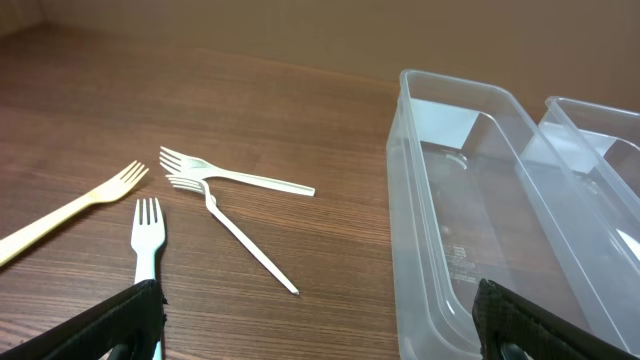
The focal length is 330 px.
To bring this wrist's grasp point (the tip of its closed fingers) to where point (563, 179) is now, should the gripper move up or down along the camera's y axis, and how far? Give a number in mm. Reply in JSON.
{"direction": "up", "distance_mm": 35}

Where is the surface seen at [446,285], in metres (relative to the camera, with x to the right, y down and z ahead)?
(0.065, 0.054, 0.166)

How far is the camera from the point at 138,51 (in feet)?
1.762

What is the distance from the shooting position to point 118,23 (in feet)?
1.874

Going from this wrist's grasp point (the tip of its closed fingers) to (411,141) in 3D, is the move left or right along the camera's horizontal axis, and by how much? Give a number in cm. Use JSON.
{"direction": "right", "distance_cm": 7.7}

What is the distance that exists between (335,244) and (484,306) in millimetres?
211

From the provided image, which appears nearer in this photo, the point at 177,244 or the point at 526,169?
the point at 177,244

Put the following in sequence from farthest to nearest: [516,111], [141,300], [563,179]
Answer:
[516,111] → [563,179] → [141,300]

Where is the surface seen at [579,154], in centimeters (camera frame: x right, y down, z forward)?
(25.2, -2.6, 31.3)

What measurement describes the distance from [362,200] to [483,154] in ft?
0.594

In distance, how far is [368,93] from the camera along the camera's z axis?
545mm

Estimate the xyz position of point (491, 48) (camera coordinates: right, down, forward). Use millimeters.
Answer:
(287, -223, 542)

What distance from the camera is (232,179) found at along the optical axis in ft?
1.117

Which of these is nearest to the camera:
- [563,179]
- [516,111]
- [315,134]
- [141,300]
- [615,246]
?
[141,300]

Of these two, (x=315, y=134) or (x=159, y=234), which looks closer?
(x=159, y=234)

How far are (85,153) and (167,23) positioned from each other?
0.335 metres

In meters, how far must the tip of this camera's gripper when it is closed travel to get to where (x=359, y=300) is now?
0.177

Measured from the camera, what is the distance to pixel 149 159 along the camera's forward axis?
0.345 metres

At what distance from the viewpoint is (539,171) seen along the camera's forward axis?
0.308 meters

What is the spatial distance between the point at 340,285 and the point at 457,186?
208 mm

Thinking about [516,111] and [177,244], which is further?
[516,111]

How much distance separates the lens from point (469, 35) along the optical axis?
532 millimetres

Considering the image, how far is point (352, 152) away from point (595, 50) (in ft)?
1.527

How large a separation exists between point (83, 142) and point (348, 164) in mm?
295

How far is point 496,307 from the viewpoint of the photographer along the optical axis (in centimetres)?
8.3

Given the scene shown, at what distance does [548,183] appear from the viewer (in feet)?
0.973

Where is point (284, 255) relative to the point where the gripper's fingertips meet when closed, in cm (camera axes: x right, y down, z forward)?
(-3.0, 3.0, 18.4)
